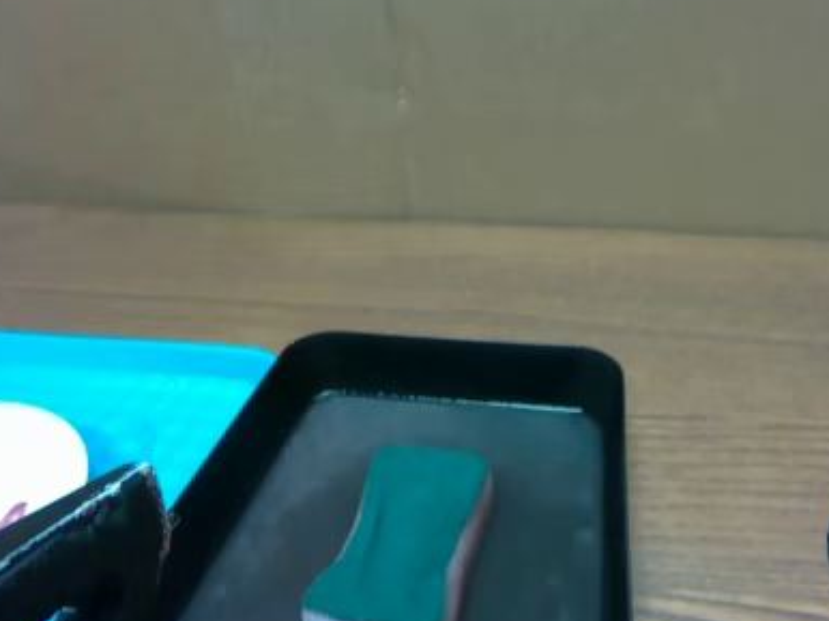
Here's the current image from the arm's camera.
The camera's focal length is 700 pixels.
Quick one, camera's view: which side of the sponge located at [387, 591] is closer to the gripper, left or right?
right
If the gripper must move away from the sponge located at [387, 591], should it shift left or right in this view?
right
